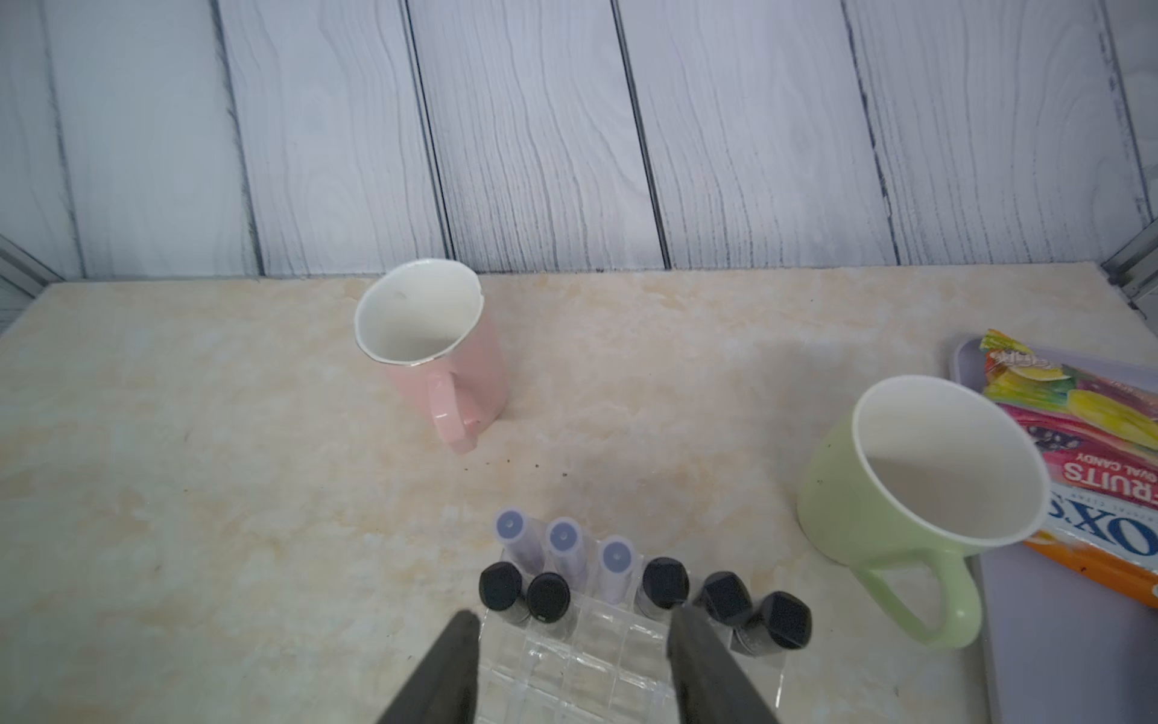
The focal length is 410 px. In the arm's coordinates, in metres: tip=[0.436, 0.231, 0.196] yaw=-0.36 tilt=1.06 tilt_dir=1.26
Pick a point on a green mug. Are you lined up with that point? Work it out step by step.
Green mug: at (938, 446)
Going straight down, the gripper lands at: (600, 655)
Error right in the image ~ 0.194 m
Error up in the image ~ 0.092 m
Image right, in the arm's axes = (cos(yaw), sin(yaw)) = (cos(-0.36), sin(-0.36)) = (0.936, -0.352)
Image up, in the arm's axes = (-sin(yaw), cos(yaw)) = (0.352, 0.936)
Move = error right * image right + error up * image up = 0.194 * (0.936, -0.352) + 0.092 * (0.352, 0.936) = (0.214, 0.018) m
Target = tip + move = (0.436, 0.231) + (0.214, 0.018) = (0.650, 0.249) m
Length of the move = sqrt(0.214**2 + 0.018**2) = 0.215 m
Lined up (within 0.02 m)? 0.215 >= 0.02, so no
